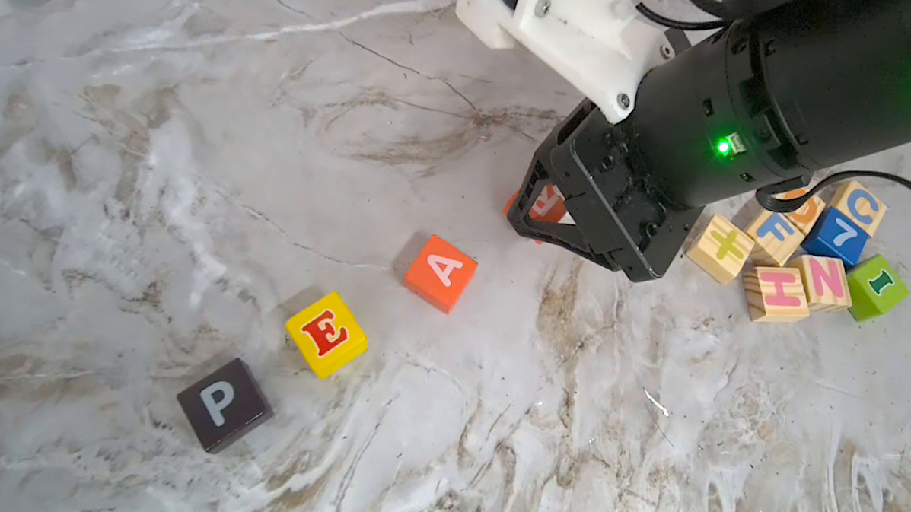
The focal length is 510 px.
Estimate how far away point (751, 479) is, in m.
0.284
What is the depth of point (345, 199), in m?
0.296
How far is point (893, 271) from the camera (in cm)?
32.6
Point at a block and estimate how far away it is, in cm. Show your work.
Position in the image: (328, 335)
Opposite edges: (309, 306), (346, 364)
Size in the image = sqrt((346 - 309)^2 + (364 - 306)^2) = 69 px
Actual size: about 3.2 cm
Depth = focal length * actual size / size in the image = 510 * 3.2 / 69 = 23.7 cm
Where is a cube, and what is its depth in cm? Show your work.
Position in the image: (876, 287)
Opposite edges: (850, 303), (895, 272)
Size in the image = sqrt((895 - 850)^2 + (303 - 272)^2) = 55 px
Actual size: about 3.4 cm
Depth = focal length * actual size / size in the image = 510 * 3.4 / 55 = 31.5 cm
